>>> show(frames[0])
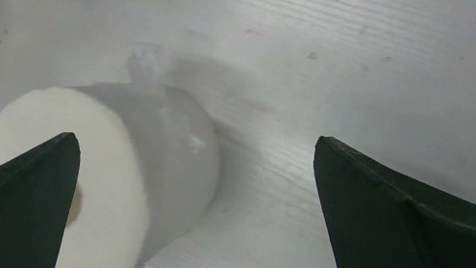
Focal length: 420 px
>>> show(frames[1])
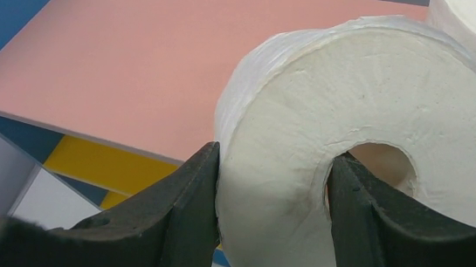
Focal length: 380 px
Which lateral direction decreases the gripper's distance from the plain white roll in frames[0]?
Left.
